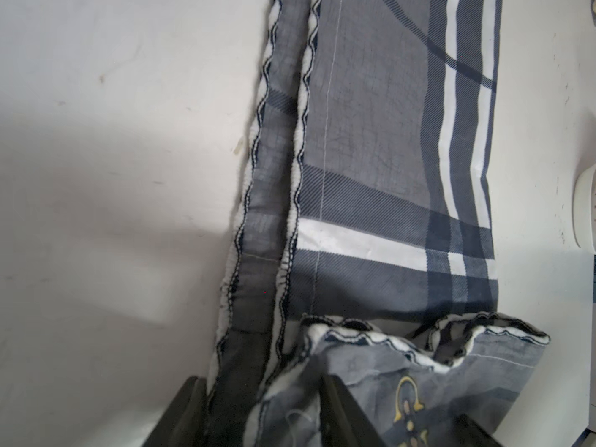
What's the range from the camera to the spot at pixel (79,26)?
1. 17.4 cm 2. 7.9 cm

2

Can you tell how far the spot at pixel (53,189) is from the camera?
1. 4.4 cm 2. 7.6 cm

2

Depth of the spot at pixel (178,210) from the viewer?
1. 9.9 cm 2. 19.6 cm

1

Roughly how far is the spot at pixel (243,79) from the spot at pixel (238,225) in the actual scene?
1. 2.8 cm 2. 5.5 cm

2

